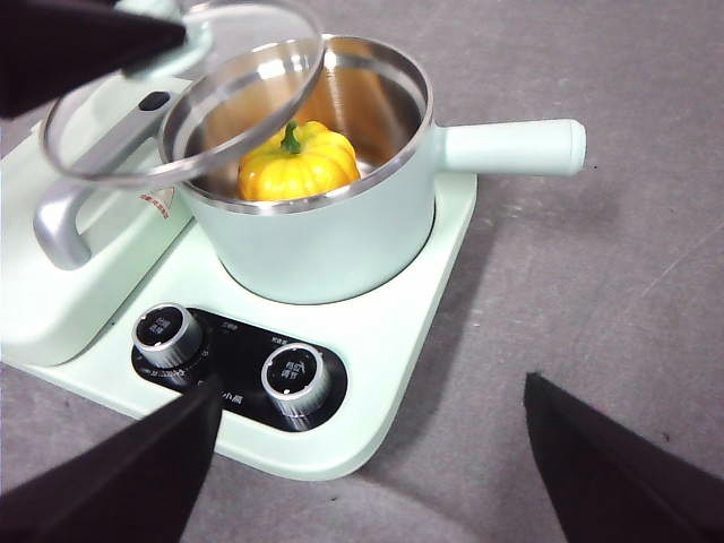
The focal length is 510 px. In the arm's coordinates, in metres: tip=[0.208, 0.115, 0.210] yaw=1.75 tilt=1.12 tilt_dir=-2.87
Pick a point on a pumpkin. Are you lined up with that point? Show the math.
Pumpkin: pixel (296, 162)
Spot straight below the gripper: below the picture
Gap right in the picture ≈ -0.059 m
Gap up in the picture ≈ 0.196 m
Picture right, in the arm's axes = (cos(yaw), sin(yaw)) = (cos(1.75), sin(1.75)) = (-0.178, 0.984)
Picture up, in the arm's axes = (-sin(yaw), cos(yaw)) = (-0.984, -0.178)
Move = gap right × picture right + gap up × picture up = -0.059 × (-0.178, 0.984) + 0.196 × (-0.984, -0.178) = (-0.182, -0.093) m
Goal = tip + move = (0.208, 0.115) + (-0.182, -0.093) = (0.026, 0.022) m
Length of the move = √((-0.182)² + (-0.093)²) = 0.204 m
Lined up (within 0.02 m)? 0.204 ≥ 0.02, so no
